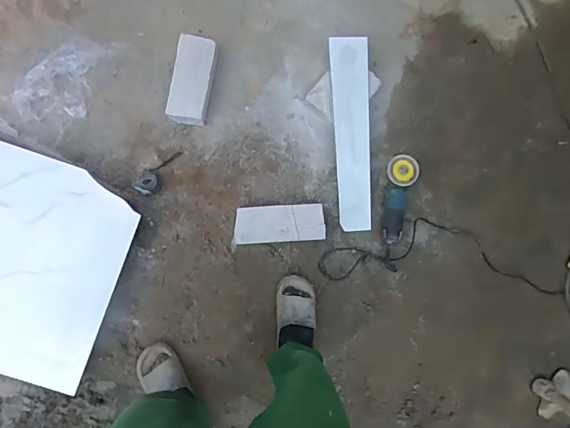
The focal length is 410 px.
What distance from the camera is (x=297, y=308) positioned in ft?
4.201

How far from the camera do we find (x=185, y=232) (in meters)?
1.329

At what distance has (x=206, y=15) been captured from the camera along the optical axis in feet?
4.742

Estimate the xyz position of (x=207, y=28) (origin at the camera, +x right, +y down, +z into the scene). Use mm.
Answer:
(-268, -642, 1444)

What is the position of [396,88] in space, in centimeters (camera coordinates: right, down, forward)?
(38.8, -43.9, 143.4)

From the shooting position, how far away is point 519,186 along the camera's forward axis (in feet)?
4.721

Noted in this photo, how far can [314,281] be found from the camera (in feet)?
4.453

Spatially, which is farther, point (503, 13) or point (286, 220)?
point (503, 13)

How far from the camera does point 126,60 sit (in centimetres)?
141.7

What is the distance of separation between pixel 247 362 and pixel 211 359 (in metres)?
0.109

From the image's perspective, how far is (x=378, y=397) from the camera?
53.05 inches

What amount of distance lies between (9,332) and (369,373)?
1.110 m

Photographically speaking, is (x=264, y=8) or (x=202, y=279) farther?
(x=264, y=8)

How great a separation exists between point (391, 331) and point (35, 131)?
1.324 m

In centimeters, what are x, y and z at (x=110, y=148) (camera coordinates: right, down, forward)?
(-56.6, -21.4, 136.5)

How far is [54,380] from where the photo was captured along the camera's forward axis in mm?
1221

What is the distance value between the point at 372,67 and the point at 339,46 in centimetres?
21.8

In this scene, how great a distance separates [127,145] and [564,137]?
1.538 m

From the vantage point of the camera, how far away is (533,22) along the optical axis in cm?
151.5

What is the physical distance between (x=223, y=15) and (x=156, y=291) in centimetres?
96.4
